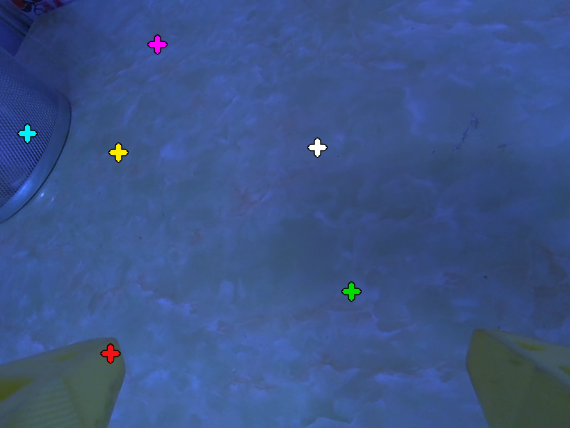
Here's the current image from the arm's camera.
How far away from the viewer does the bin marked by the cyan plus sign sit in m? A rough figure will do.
0.40 m

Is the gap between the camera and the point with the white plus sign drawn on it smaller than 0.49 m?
yes

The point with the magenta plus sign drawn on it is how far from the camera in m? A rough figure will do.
0.42 m

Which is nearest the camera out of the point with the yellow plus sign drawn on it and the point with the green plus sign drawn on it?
the point with the green plus sign drawn on it

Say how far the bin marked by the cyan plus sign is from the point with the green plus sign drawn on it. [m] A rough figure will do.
0.42 m

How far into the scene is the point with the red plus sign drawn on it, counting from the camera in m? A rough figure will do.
0.09 m

